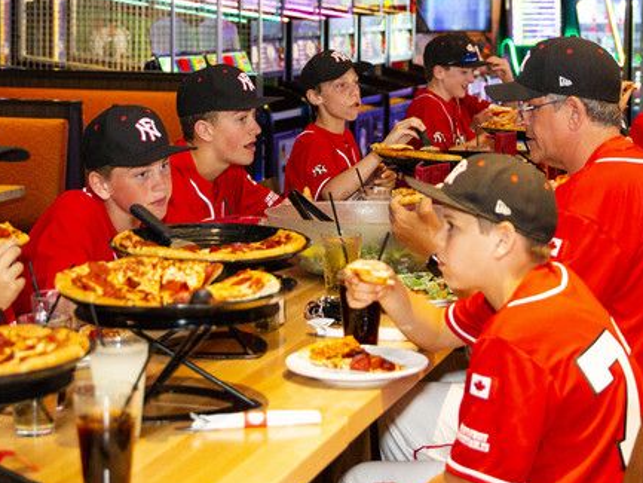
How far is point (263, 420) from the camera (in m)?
2.62
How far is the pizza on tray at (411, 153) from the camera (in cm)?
514.8
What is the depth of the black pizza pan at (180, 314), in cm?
249.6
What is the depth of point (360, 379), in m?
2.91
